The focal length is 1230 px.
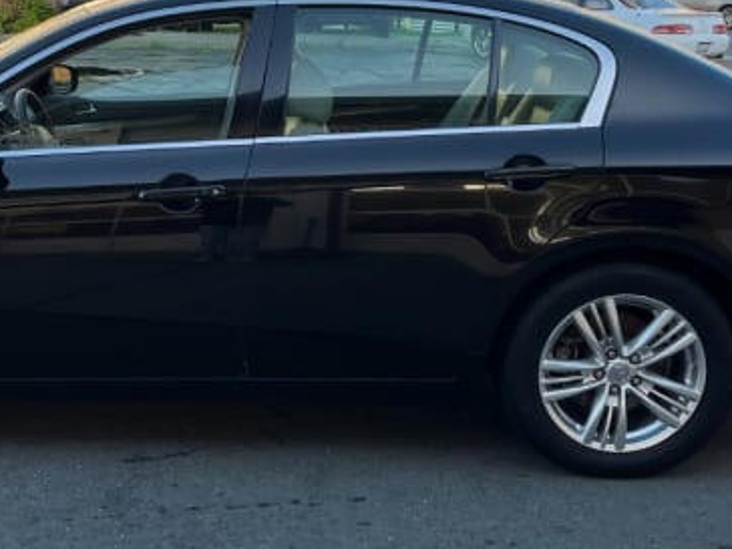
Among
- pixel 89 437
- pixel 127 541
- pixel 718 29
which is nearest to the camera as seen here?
pixel 127 541

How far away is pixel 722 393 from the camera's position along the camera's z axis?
13.9 ft

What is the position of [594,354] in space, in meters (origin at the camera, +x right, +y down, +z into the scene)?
(0.73, 0.26, 4.17)

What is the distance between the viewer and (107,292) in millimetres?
3876

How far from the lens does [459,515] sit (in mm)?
3901

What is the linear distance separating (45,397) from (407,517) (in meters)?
1.24

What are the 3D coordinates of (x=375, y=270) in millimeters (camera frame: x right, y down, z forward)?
(26, -14, 3981)

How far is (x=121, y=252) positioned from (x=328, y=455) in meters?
1.05

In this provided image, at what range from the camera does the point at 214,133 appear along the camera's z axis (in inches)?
155

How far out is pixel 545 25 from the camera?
13.7 feet

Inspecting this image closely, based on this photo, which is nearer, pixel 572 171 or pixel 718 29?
pixel 572 171

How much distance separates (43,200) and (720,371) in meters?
2.26

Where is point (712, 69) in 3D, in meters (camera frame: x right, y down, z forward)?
(1.16, -0.70, 4.33)

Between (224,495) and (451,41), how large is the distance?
5.44ft

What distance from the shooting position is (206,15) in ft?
13.2

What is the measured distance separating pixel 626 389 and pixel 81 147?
1942 mm

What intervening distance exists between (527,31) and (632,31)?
39 centimetres

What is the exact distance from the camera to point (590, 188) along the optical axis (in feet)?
13.3

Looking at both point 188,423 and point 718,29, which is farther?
point 718,29

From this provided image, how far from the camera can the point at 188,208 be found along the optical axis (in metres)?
3.86

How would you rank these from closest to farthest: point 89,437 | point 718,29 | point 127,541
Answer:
point 127,541 → point 89,437 → point 718,29

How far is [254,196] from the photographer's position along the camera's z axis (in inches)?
153
